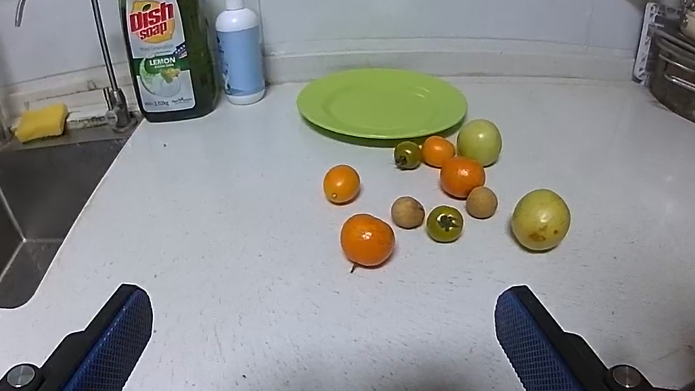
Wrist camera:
Which way should the wrist shift in the image, right or left, to go from hovering above the large yellow-green fruit @ 540,220 to hovering above the pump bottle @ 241,59?
Left.

If image x increased to the left instead, would the x of the orange @ 366,240 minus the x of the green apple be positive or negative?
Positive.

If the arm is centered on the green apple and needs to be centered on the orange @ 366,240, does it move right or left in the camera view?
Left.

In a re-render with exponential distance fog, which would show weaker contrast, the large yellow-green fruit @ 540,220 or the pump bottle @ 241,59?
The pump bottle.

Switching sharp focus from the pump bottle @ 241,59 to the large yellow-green fruit @ 540,220, should the focus distance move nearer or farther?
Nearer.

